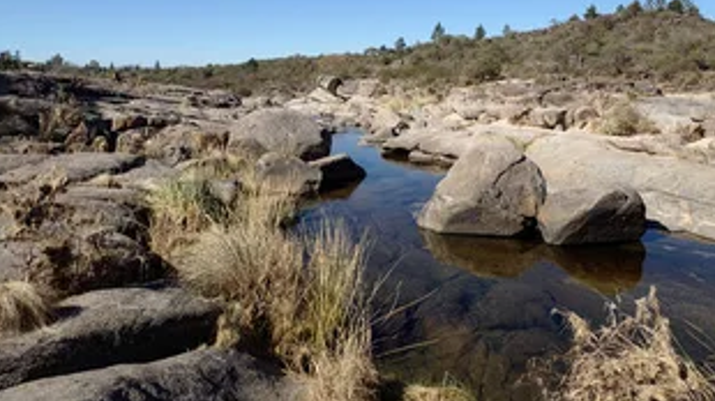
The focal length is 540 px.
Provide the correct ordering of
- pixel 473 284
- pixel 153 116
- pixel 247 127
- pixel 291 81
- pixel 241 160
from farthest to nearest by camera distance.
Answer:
pixel 291 81 → pixel 153 116 → pixel 247 127 → pixel 241 160 → pixel 473 284

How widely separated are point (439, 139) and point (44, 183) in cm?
1084

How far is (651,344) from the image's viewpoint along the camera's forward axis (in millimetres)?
3346

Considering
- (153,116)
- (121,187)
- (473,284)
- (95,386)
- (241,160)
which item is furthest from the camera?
(153,116)

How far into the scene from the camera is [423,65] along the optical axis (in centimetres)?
4364

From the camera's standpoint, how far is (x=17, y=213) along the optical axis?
5.20 meters

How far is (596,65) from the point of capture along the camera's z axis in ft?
113

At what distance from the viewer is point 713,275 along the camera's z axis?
6547mm

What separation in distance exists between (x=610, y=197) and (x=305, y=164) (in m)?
5.90

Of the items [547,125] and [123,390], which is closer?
[123,390]

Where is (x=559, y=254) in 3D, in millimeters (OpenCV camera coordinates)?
(2862, 747, 7537)

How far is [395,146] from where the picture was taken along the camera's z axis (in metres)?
16.4

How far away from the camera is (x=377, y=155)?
16.3 meters

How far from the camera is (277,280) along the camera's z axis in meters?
4.46

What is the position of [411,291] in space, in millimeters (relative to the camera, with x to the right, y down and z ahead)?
(639, 1036, 6260)

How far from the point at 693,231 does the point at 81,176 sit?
9.64 metres

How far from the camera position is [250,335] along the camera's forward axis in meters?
4.24

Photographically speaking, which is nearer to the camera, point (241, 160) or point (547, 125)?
point (241, 160)

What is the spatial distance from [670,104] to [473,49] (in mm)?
36033

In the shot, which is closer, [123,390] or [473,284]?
[123,390]

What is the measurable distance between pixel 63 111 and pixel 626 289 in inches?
517

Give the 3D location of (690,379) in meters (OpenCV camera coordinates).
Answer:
(1.94, 1.03, 3.11)

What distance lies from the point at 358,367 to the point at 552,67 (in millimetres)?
35824
